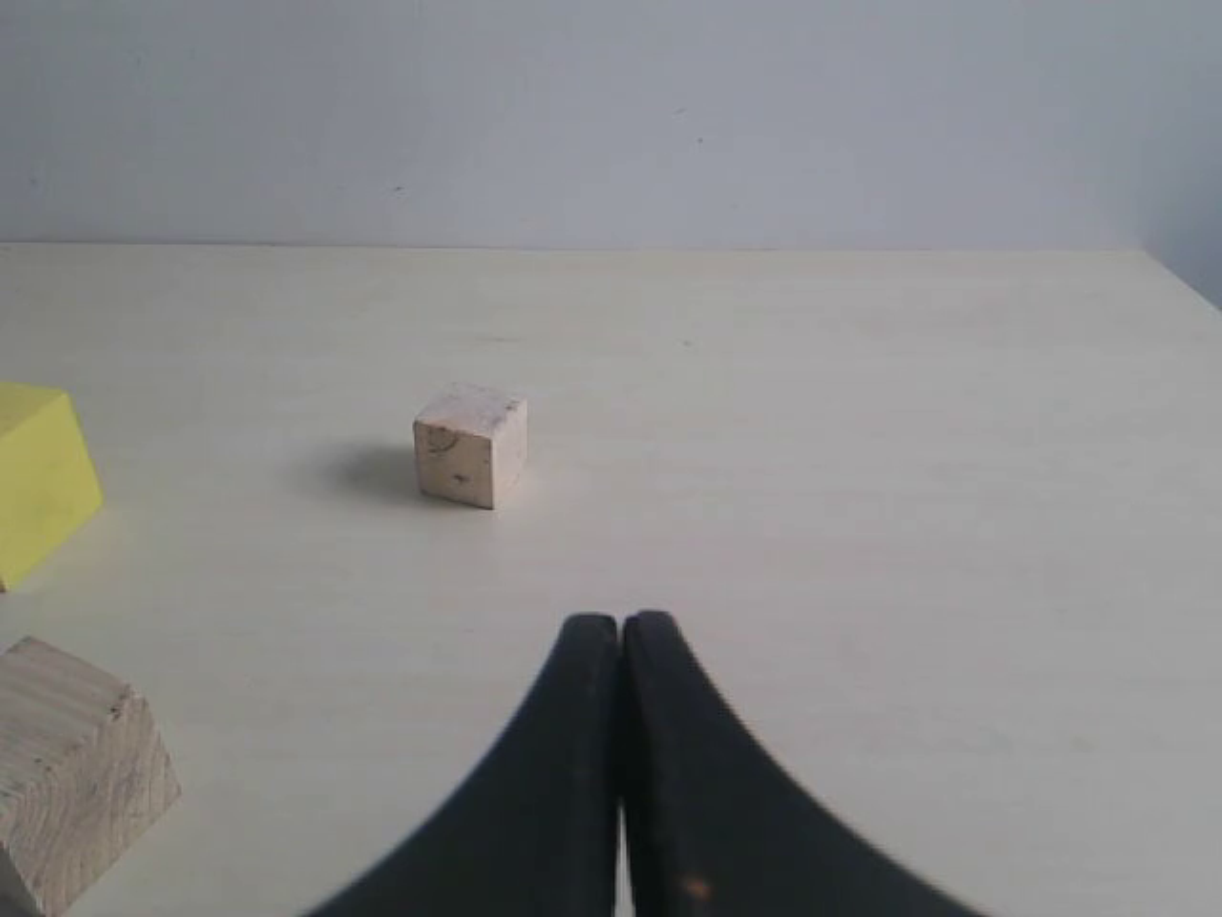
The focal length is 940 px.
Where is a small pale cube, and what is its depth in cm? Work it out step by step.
Position in the image: (468, 442)
Edges: (470, 386), (470, 505)
Size in the image = 505 - 386 = 119 px
Physical size ≈ 5.6 cm
Depth = focal length × physical size / size in the image = 940 × 5.6 / 119 = 44.2 cm
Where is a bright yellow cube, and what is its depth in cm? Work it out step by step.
Position in the image: (41, 476)
Edges: (51, 388), (51, 553)
Size in the image = 553 - 388 = 165 px
Physical size ≈ 7.0 cm
Depth = focal length × physical size / size in the image = 940 × 7.0 / 165 = 39.9 cm
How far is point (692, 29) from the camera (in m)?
0.611
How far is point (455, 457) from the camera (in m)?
0.426
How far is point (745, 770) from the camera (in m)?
0.081
